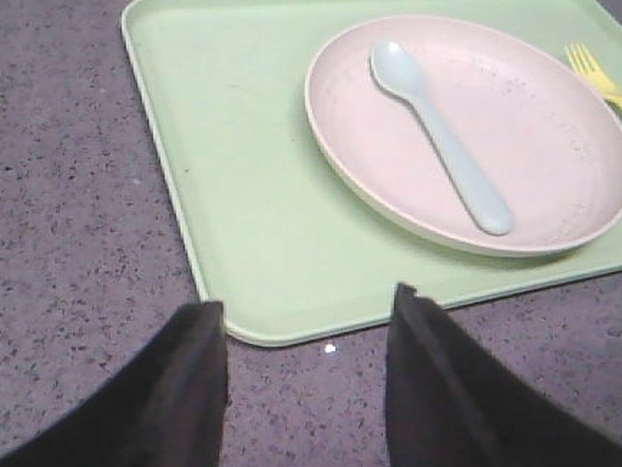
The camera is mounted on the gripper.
- Checking: how far is pixel [115, 92] from my camera right now? Roughly is fine.
- Maybe 410 millimeters.
- Checking: how far is pixel [17, 15] from my camera right now? Roughly is fine.
- Maybe 438 millimeters.
- Checking: how far is pixel [121, 257] from my camera right now? Roughly is fine.
- Maybe 340 millimeters.
